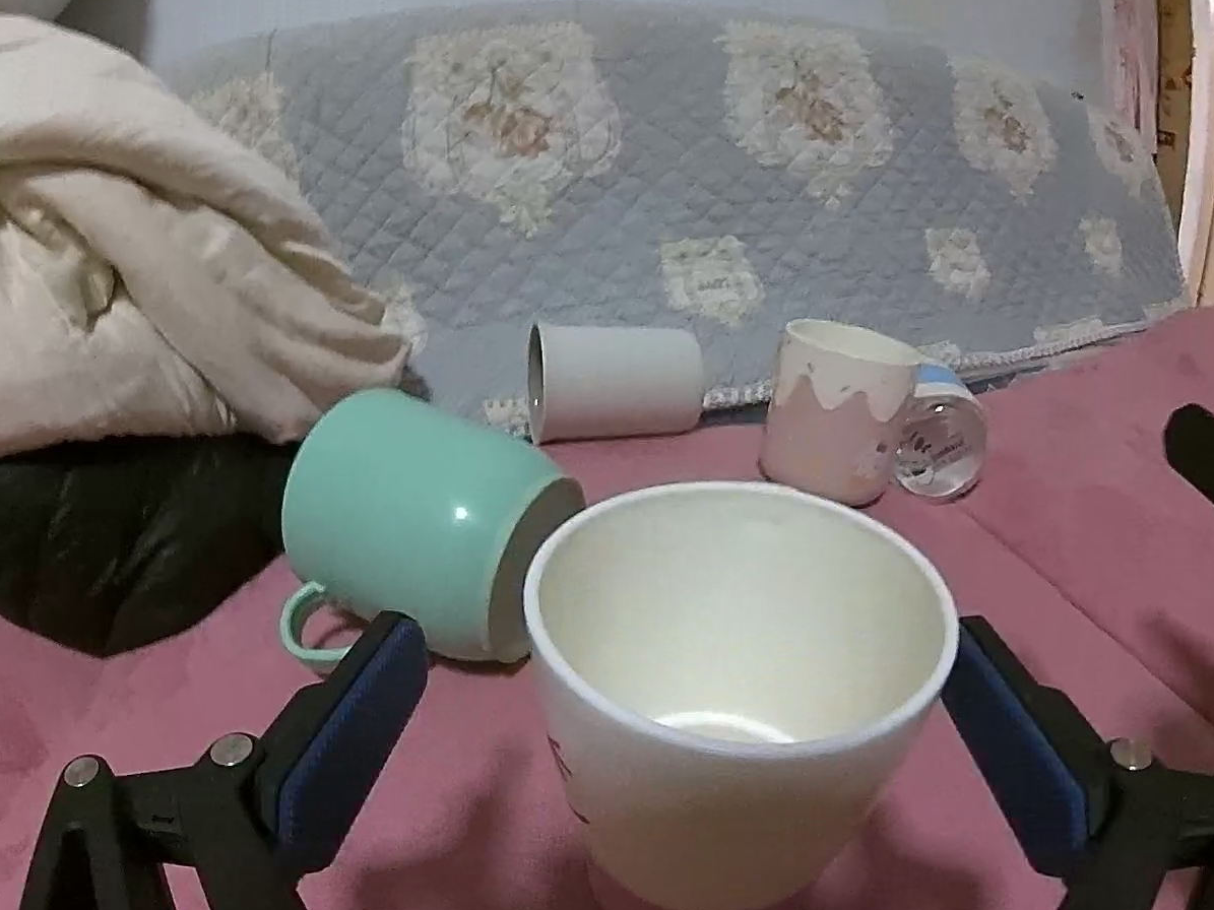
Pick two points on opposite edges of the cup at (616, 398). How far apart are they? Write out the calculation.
Physical span ≈ 6.8 cm
Edges: (616, 328), (616, 436)
Span in the image = 436 - 328 = 108 px
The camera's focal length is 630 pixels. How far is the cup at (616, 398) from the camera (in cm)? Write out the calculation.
Distance = focal length × physical span / span in the image = 630 × 6.8 / 108 = 39.7 cm
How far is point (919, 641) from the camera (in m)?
0.099
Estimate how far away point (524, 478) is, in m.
0.196
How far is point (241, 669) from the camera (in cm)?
18.8
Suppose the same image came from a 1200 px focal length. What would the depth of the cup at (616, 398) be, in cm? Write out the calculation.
Distance = focal length × physical span / span in the image = 1200 × 6.8 / 108 = 75.6 cm
